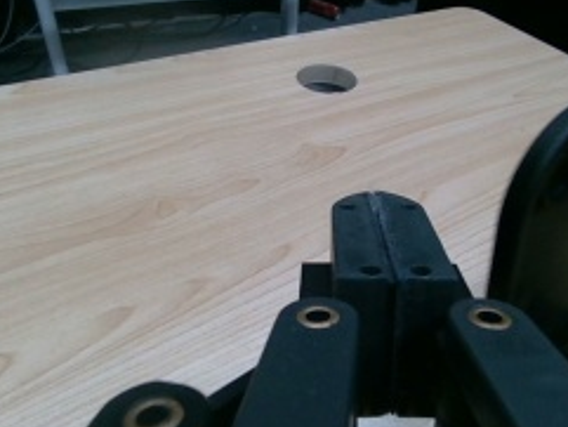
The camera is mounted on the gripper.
Estimate the camera's range to the point at (210, 241). Round it. ~28 cm
Need depth of the point at (390, 81) from the camera. Round it. ~42 cm
Now find how far the point at (498, 343) is from the point at (203, 258). Round it. ~21 cm
Would you say the point at (364, 64) or the point at (203, 258) is farther from the camera? The point at (364, 64)
How far does the camera sit from the point at (295, 22)? Round it. ~173 cm
Who's farther from the camera here, the point at (498, 343) or the point at (236, 260)? The point at (236, 260)
Distance, the point at (210, 241) to the point at (295, 22)? Round it. ~160 cm
